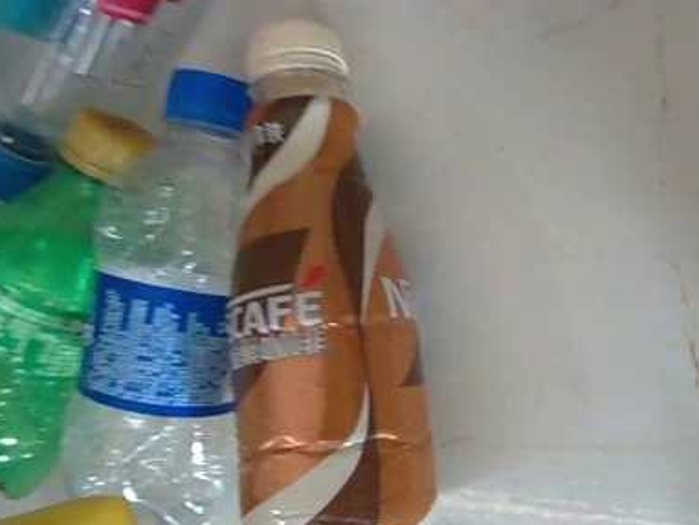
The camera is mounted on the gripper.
1. The spot at (619, 112) is how far from the camera (centimeters)?
20.9 centimeters
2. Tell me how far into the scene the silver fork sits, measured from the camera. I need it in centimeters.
I can't spot any silver fork.
3. What's the distance from my viewpoint to the spot at (674, 68) (centimeters)?
20.1 centimeters
4. Compare the depth of the spot at (459, 81) and the brown coffee bottle; which is closer to the camera?
the brown coffee bottle
